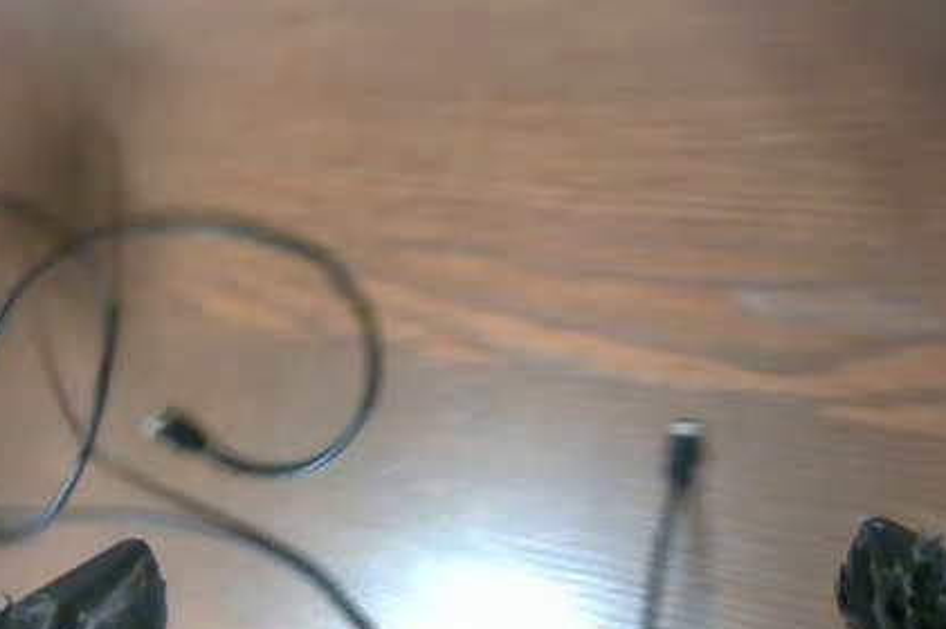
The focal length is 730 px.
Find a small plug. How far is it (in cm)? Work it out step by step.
Pixel: (686, 430)
Edges: (682, 489), (688, 421)
Span in the image = sqrt((688 - 682)^2 + (489 - 421)^2) = 68 px
Real span: about 3.0 cm
Depth = focal length * real span / span in the image = 730 * 3.0 / 68 = 32.2 cm
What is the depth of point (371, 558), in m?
0.363
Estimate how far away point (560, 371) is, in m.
0.342
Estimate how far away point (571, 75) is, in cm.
35.3
